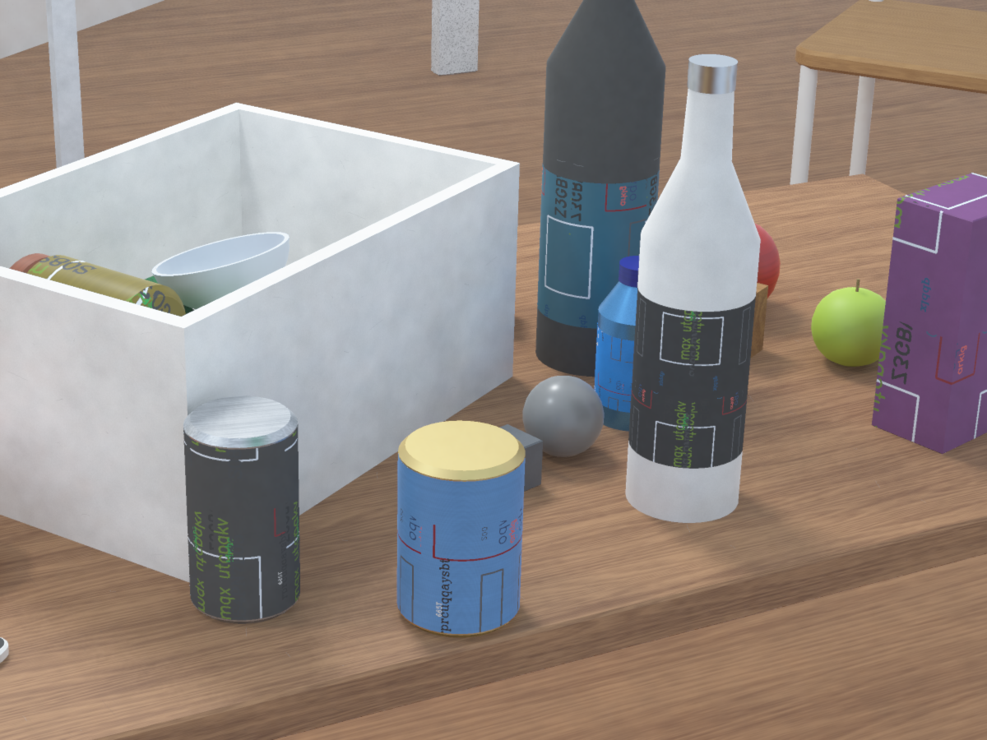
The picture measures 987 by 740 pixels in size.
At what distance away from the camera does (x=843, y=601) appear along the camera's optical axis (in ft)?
8.18

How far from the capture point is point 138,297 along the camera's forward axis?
1.26m

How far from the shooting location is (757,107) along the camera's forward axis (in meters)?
4.49

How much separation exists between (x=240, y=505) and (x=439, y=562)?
11.9 centimetres

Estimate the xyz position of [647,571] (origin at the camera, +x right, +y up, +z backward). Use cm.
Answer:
(9.7, -12.6, -125.4)

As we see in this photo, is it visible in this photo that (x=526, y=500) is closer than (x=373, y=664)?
No

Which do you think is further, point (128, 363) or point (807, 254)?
point (807, 254)

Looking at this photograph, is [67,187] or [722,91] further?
[67,187]

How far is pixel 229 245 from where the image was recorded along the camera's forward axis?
1.42 meters

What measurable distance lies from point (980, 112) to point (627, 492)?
338.3 cm

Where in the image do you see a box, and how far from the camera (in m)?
[936, 318], 1.390 m

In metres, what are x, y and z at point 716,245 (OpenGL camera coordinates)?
(0.138, 0.077, -1.239)

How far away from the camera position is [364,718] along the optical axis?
2.23 m

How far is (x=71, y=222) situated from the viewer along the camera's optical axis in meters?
1.42

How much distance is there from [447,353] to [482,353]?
52 mm

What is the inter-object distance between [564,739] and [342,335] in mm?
1011

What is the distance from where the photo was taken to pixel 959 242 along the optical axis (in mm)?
1359

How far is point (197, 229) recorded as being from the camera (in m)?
1.55
